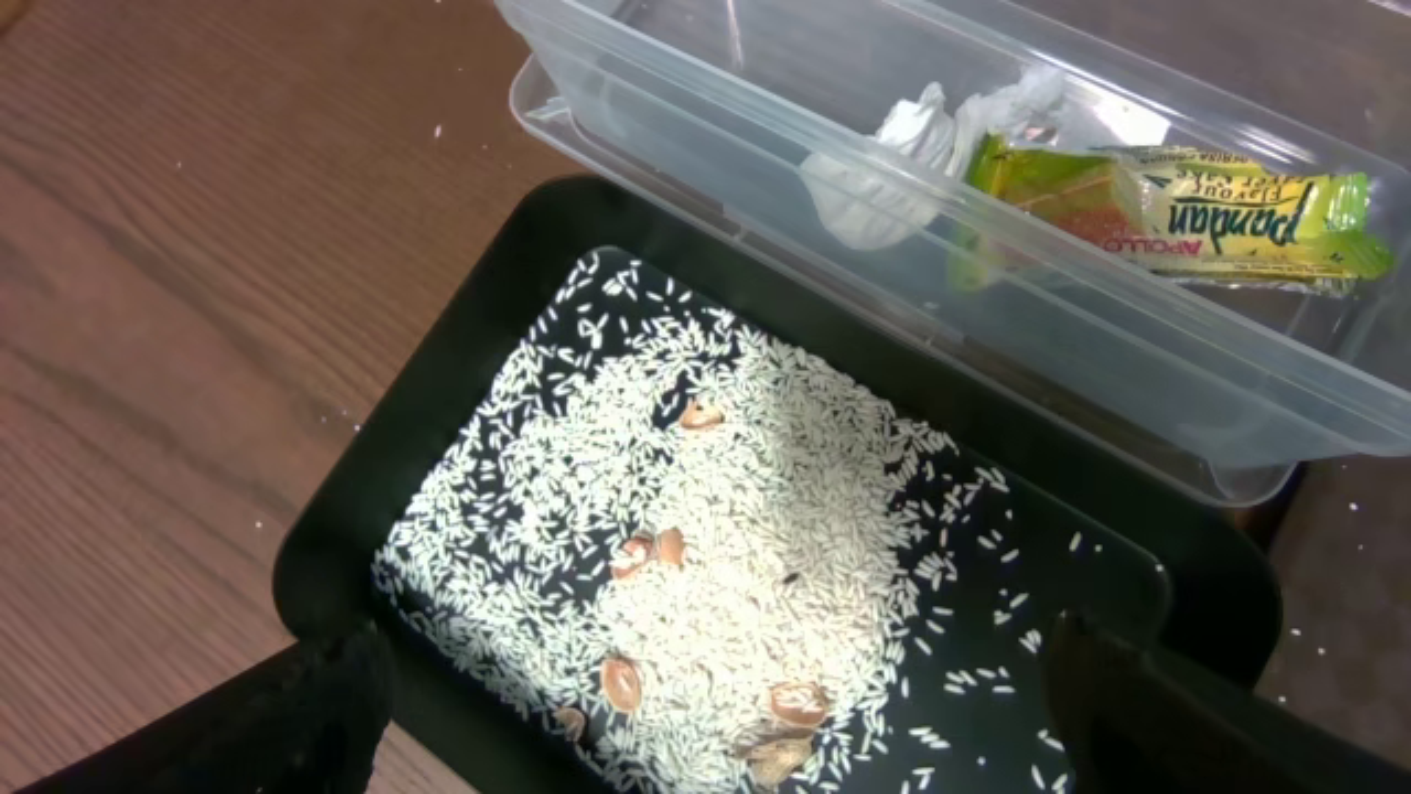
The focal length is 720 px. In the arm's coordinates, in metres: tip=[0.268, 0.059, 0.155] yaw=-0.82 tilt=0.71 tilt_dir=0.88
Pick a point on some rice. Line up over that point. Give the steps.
Rice: at (750, 530)
Where the gripper would land: (758, 608)
Offset right in the image ≈ -0.002 m
Offset up in the image ≈ 0.027 m
Image right, in the arm's axes = (cos(yaw), sin(yaw)) = (cos(-0.82), sin(-0.82)) = (0.682, -0.731)
Image up, in the arm's axes = (-sin(yaw), cos(yaw)) = (0.731, 0.682)
Move = offset right × image right + offset up × image up = -0.002 × (0.682, -0.731) + 0.027 × (0.731, 0.682) = (0.018, 0.020) m
Goal = tip + move = (0.268, 0.059) + (0.018, 0.020) = (0.286, 0.079) m
Length of the move = √(0.018² + 0.020²) = 0.027 m
Already lined up (within 0.02 m)? 0.027 ≥ 0.02, so no
